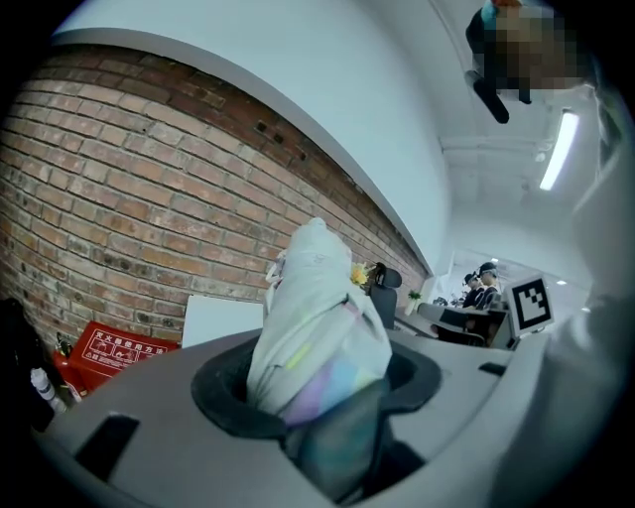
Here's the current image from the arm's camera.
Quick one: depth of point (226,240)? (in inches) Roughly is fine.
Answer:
18 in
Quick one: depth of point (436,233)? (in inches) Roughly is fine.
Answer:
66 in
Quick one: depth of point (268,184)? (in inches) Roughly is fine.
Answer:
20 in
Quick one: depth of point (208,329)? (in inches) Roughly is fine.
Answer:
13 in
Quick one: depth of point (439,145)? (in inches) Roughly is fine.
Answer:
49 in
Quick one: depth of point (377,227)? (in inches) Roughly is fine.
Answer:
39 in
